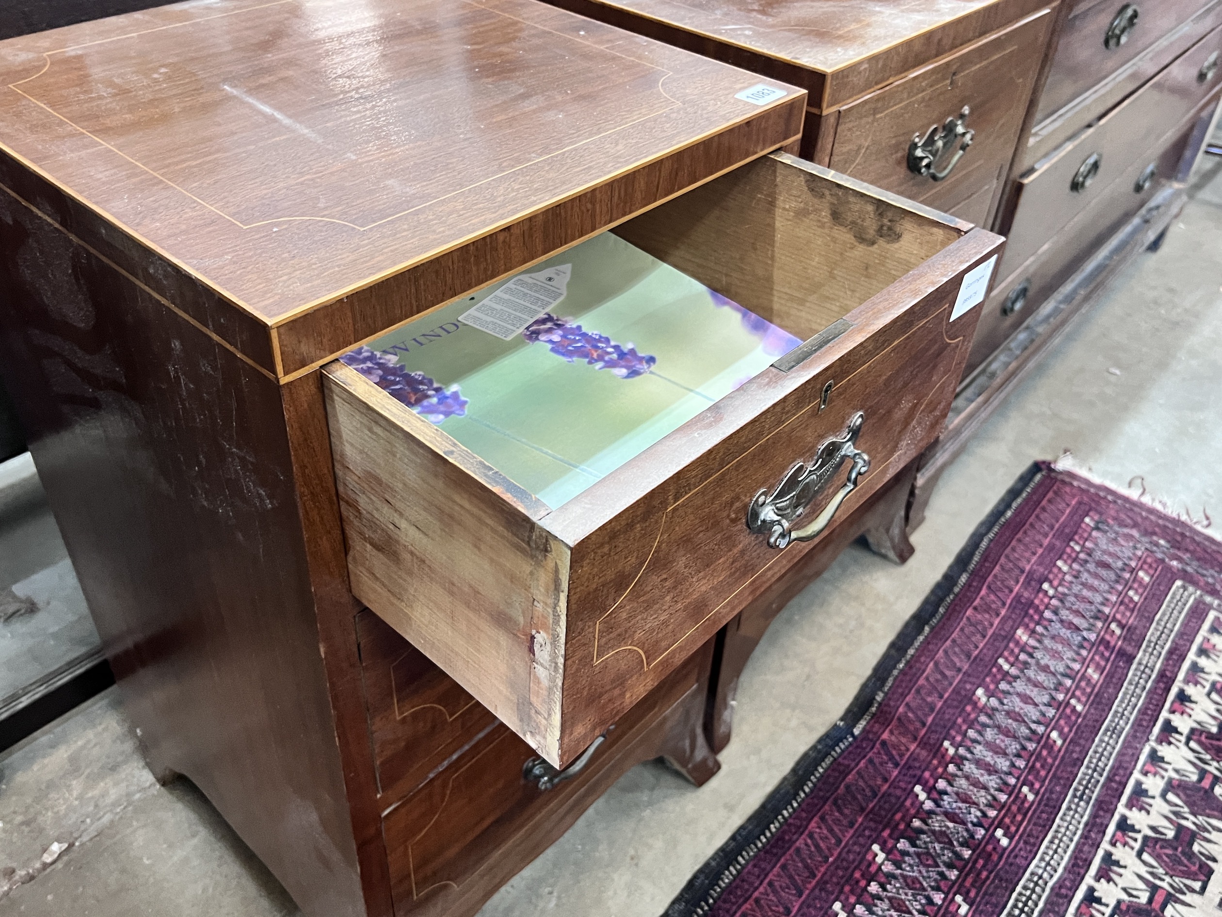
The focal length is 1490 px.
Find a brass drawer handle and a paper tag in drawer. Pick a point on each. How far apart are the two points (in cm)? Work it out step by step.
Brass drawer handle: at (808, 489), depth: about 102.7 cm
Paper tag in drawer: at (520, 302), depth: about 123.9 cm
Difference in the image plane: about 26.0 cm
Depth difference = 123.9 - 102.7 = 21.2 cm
Total distance = sqrt(difference in the image plane^2 + depth difference^2) = sqrt(26.0^2 + 21.2^2) = 33.5 cm
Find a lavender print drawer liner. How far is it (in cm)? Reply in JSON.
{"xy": [576, 368], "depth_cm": 116.9}
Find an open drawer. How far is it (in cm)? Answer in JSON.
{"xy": [685, 487], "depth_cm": 88.8}
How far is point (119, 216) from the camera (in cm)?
91.8
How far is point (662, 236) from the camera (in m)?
1.298
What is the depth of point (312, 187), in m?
0.957
